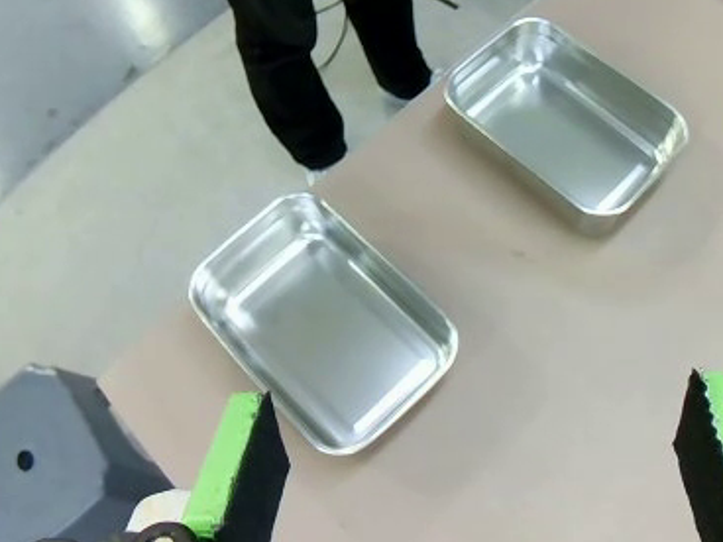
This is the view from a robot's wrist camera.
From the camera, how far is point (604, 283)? Roughly 21.2 in from the viewpoint.
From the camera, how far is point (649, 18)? Roughly 25.0 in from the viewpoint.
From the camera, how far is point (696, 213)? Roughly 21.6 in from the viewpoint.
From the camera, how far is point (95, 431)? Roughly 40.9 in from the viewpoint.
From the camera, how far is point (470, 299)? Roughly 21.7 in from the viewpoint.
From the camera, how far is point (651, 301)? Roughly 20.8 in from the viewpoint.
